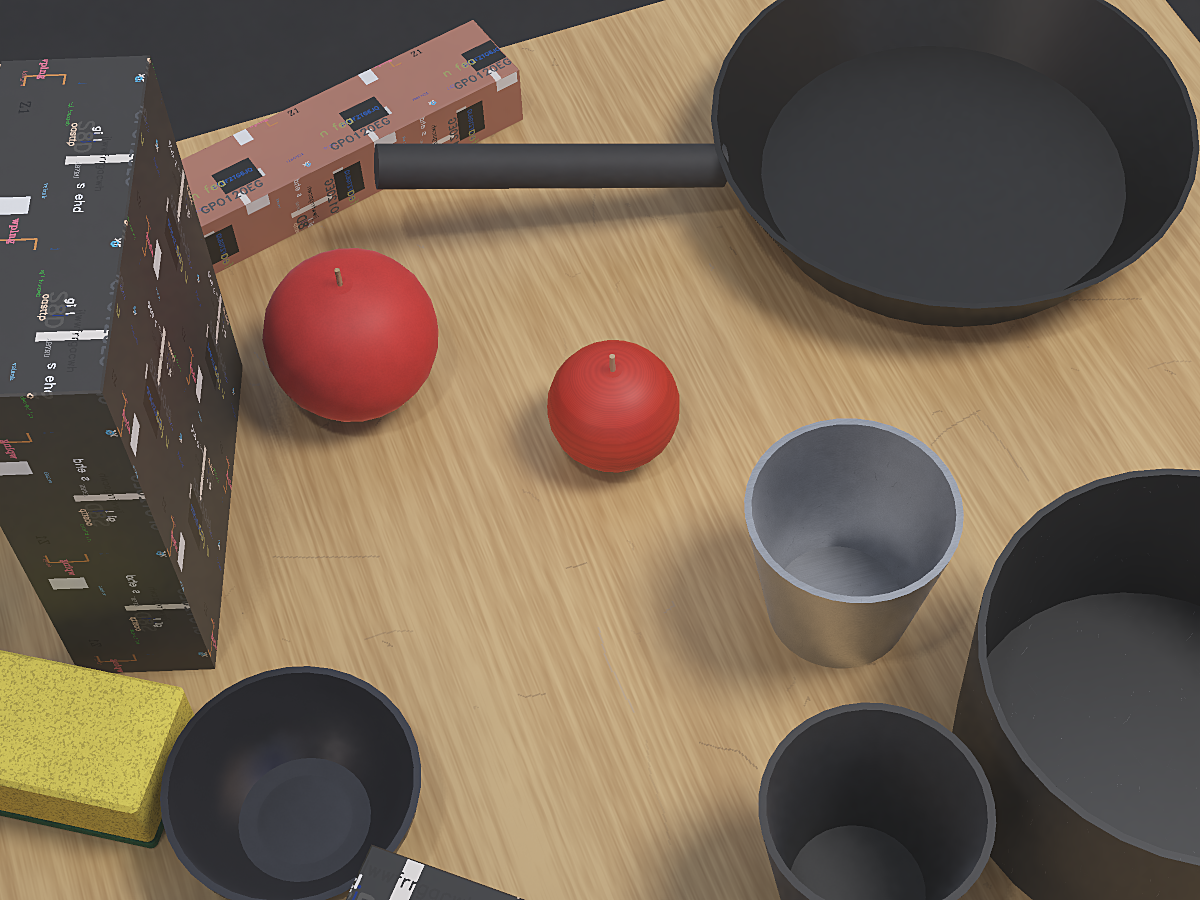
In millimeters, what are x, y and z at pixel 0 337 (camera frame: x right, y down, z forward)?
(-212, -40, 675)

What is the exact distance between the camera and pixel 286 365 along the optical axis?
86.1cm

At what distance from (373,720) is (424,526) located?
0.114 metres

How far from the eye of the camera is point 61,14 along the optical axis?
1940 mm

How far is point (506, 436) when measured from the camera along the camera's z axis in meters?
0.900

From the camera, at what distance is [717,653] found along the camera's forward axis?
833mm

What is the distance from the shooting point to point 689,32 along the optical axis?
1.048 m

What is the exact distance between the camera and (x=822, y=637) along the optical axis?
31.33 inches

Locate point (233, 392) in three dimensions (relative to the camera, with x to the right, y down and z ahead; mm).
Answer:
(-173, -27, 899)

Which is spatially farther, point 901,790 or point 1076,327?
point 1076,327

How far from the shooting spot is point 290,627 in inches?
33.26

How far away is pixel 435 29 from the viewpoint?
1916mm

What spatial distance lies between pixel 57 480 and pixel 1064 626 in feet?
1.404

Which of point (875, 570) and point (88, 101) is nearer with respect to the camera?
point (88, 101)

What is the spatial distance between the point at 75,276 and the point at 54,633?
218 mm

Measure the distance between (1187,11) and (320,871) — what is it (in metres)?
1.464

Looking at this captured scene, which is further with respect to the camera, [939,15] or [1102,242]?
[939,15]
